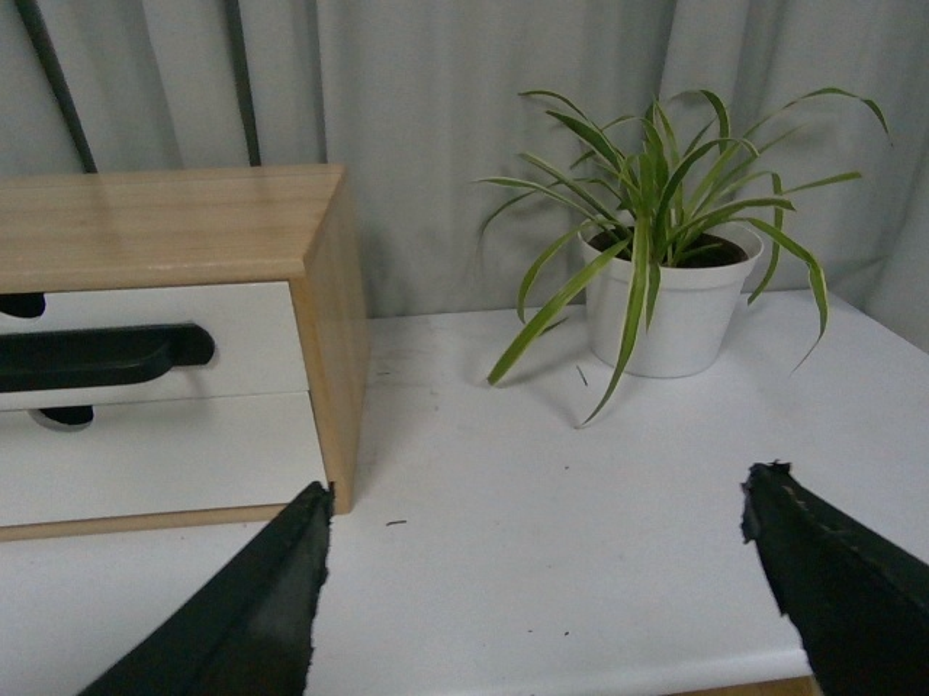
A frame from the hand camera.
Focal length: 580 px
fingertip distance (the drawer seen at (150, 457)) (centimetres): 38.0
finger-to-black handle seen at (134, 354) gap (centimetres): 30.5
